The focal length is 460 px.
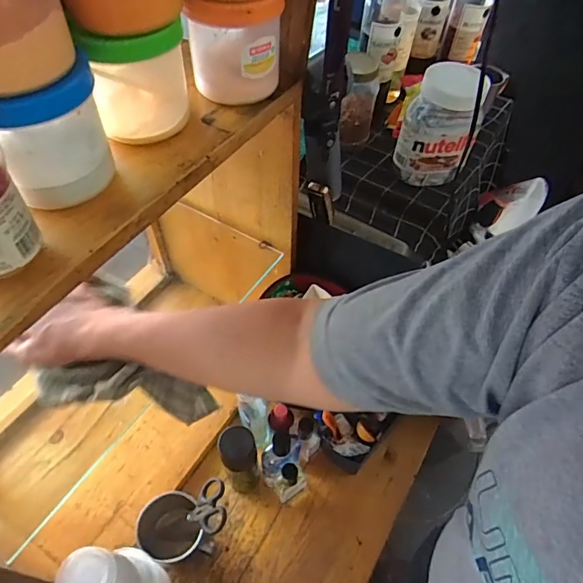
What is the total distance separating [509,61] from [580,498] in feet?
4.468

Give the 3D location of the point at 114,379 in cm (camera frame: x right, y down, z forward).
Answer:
(-19.1, 9.5, 49.7)

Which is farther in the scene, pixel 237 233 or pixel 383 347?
pixel 237 233

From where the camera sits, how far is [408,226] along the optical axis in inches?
26.84

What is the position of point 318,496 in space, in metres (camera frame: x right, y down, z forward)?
(0.040, 0.306, 0.688)

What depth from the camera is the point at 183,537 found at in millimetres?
668

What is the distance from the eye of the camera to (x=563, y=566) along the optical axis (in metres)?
0.229

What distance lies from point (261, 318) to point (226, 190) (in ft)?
0.880

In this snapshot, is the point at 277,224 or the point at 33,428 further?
the point at 33,428

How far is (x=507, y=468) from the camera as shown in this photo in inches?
11.09

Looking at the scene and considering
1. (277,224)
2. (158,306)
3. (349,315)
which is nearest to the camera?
(349,315)

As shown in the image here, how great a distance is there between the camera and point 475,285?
0.297 m

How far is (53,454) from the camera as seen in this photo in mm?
704

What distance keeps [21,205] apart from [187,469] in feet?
1.681

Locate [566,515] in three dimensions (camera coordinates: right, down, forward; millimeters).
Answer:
(134, 110, 226)

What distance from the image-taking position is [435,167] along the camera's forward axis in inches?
26.16

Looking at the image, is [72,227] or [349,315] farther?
[349,315]

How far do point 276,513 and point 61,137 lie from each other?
0.582 m

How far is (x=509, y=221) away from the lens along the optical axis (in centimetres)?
82.9

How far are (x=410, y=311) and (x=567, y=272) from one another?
0.107m

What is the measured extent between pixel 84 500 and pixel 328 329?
1.652 feet

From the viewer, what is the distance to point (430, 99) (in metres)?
0.598

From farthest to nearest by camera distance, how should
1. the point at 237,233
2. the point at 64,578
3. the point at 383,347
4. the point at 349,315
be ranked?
the point at 237,233, the point at 64,578, the point at 349,315, the point at 383,347
